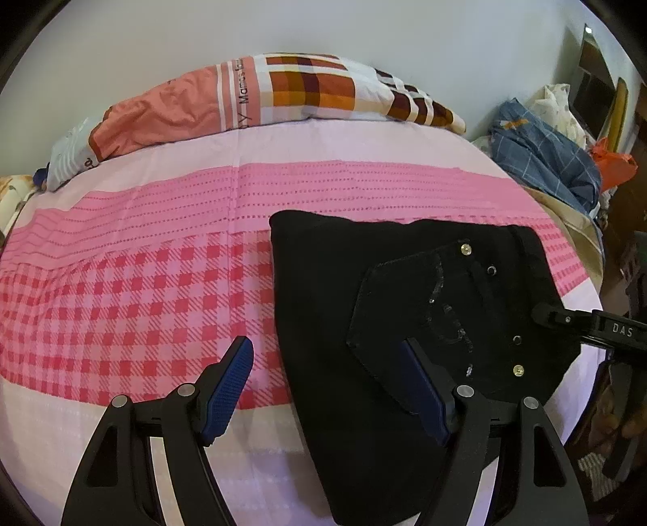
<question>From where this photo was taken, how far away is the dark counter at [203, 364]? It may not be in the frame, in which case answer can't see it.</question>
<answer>can't see it</answer>
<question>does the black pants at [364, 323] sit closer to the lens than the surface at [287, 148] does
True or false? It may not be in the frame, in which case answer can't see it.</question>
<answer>True</answer>
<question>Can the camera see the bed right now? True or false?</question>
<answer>True</answer>
